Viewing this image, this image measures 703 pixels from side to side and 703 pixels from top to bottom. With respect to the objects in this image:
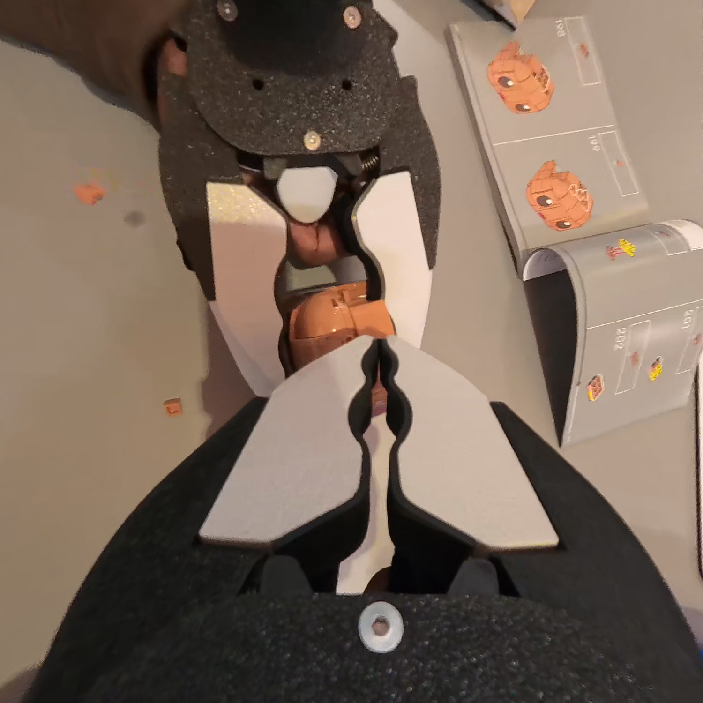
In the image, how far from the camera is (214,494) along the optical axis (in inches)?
2.86

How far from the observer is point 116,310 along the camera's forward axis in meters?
0.23

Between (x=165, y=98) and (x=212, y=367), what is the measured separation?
0.14 meters

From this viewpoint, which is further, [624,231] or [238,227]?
[624,231]

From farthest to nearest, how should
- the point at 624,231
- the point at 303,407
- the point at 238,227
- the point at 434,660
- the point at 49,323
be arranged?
the point at 624,231 → the point at 49,323 → the point at 238,227 → the point at 303,407 → the point at 434,660

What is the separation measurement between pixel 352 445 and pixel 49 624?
0.784ft

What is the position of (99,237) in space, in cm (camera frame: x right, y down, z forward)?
(-14.3, -6.4, 23.3)

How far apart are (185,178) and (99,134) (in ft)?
0.50

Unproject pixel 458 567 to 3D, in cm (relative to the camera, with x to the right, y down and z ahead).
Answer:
(1.9, 3.9, 6.5)

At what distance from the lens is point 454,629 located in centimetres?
4.7

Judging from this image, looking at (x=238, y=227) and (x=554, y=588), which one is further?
(x=238, y=227)

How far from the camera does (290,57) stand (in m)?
0.13

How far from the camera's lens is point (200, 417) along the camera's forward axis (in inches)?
9.11

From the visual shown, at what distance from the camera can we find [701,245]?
245 millimetres

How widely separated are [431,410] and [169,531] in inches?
2.33

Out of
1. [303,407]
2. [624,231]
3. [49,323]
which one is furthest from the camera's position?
[624,231]

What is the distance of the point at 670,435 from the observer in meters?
0.28

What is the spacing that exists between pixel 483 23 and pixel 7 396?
397 millimetres

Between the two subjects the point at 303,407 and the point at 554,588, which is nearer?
the point at 554,588

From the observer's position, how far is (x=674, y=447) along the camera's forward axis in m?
0.28

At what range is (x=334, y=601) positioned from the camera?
0.169 ft

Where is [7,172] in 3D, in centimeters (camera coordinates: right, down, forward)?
(-18.8, -9.7, 22.8)

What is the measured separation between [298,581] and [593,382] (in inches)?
10.20
